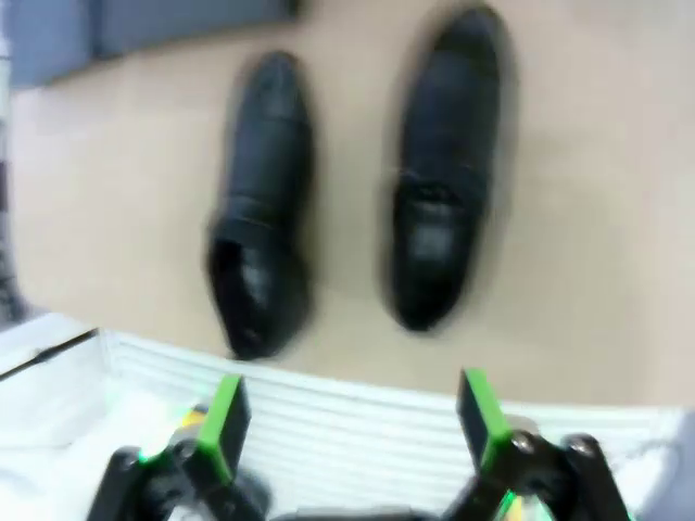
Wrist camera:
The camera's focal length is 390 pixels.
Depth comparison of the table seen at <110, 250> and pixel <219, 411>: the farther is the table seen at <110, 250>.
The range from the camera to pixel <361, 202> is 34.6 cm.
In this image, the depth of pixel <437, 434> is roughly 53.6 cm.
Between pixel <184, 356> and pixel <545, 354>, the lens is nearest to pixel <545, 354>.
